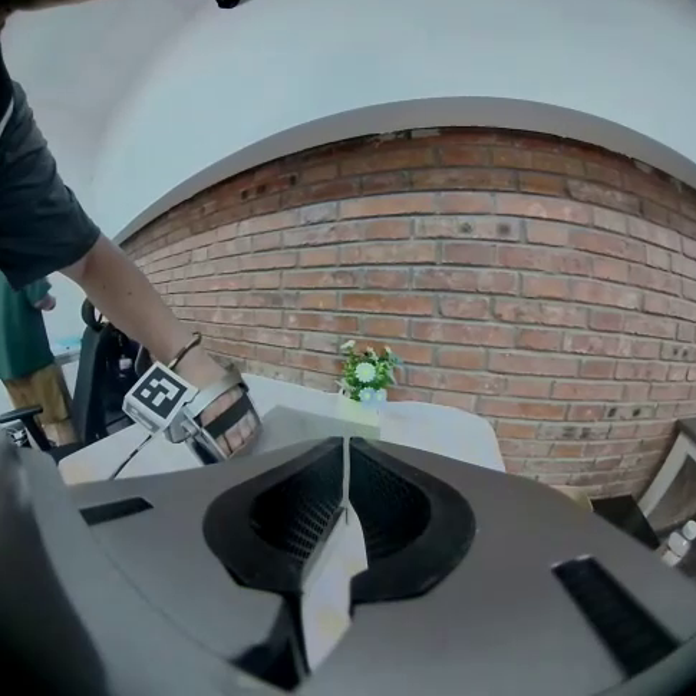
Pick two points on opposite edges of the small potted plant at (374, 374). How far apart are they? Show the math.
Actual span: about 11.0 cm
Opposite edges: (344, 369), (393, 378)
Span in pixels = sqrt((393 - 344)^2 + (378 - 369)^2) = 50 px
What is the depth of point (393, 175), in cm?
45.6
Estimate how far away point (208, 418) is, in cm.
23.7
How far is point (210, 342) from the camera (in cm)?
81.1
